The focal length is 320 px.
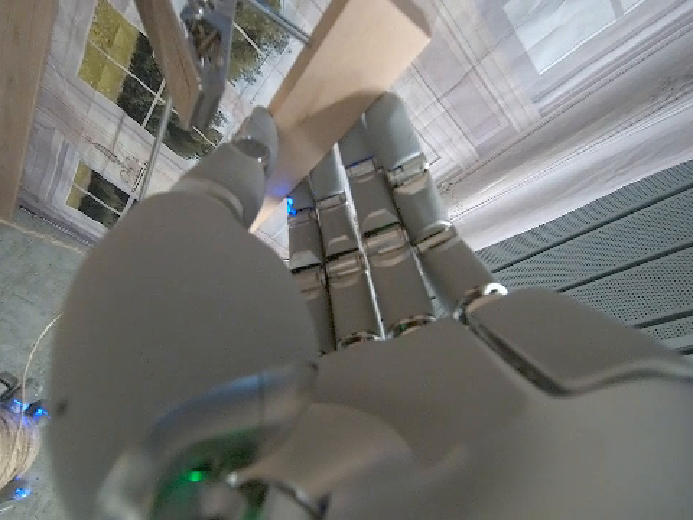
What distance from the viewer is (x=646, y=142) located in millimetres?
578

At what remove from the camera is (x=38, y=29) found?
435 mm

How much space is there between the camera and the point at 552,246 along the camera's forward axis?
150.8cm

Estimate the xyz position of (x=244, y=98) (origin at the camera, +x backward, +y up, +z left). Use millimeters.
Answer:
(-542, 257, 179)

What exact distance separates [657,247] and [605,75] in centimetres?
104.6

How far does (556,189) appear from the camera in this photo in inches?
25.54

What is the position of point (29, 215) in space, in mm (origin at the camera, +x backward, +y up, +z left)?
(-767, 113, 877)

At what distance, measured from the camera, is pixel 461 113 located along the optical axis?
1.819ft

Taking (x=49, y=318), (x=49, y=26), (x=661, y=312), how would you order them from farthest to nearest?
(x=661, y=312) > (x=49, y=318) > (x=49, y=26)

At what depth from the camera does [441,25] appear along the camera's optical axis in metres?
0.47

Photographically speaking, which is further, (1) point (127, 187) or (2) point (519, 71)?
(1) point (127, 187)

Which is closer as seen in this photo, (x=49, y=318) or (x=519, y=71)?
(x=519, y=71)

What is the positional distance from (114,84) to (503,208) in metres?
0.76

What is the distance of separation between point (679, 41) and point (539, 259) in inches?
44.52

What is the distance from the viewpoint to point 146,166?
2.053ft

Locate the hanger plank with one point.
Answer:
[340,65]

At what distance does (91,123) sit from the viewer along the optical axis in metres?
0.58

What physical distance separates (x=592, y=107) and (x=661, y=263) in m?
1.00
